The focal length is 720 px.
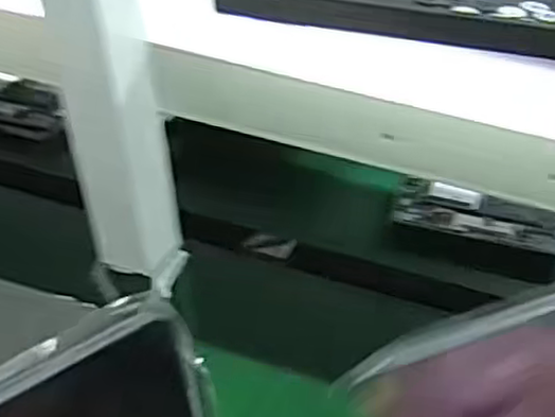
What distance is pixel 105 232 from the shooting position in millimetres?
526

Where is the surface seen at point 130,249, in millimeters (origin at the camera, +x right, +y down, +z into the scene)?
(-100, 29, 531)

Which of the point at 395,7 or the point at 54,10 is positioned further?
the point at 395,7

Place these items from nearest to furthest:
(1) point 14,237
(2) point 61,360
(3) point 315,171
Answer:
(2) point 61,360, (3) point 315,171, (1) point 14,237

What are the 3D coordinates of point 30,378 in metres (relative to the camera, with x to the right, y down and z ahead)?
(-0.071, 0.050, 0.227)

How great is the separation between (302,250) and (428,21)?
56.1 centimetres

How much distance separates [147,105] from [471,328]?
0.323 metres

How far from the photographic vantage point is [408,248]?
1117 mm

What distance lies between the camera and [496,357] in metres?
0.505

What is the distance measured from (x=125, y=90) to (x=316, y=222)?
71.6 cm

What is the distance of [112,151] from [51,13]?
0.089m

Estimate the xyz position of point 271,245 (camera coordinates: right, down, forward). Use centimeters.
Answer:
(-0.6, 5.1, 101.0)

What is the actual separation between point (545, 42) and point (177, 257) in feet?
1.014

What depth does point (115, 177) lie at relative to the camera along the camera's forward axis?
1.619ft

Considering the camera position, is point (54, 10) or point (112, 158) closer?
point (54, 10)

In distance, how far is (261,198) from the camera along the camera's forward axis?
1150 millimetres

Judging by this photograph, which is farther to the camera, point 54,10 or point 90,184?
point 90,184

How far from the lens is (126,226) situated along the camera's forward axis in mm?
520

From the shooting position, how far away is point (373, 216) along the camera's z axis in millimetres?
1131

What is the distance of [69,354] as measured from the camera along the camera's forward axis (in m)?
0.235

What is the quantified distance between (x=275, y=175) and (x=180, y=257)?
588 mm

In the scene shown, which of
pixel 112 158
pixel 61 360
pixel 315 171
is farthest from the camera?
pixel 315 171

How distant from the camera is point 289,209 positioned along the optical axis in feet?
3.776
